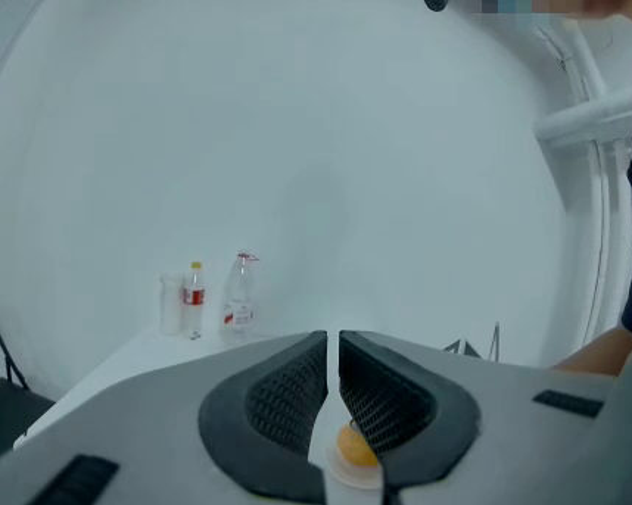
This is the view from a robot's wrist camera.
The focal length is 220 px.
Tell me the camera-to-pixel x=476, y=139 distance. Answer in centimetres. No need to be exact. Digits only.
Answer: 90
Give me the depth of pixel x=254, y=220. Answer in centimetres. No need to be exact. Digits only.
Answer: 73
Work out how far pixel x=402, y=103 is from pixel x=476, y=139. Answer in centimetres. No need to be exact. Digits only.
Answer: 48
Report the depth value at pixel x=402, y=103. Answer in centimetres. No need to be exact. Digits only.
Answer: 80
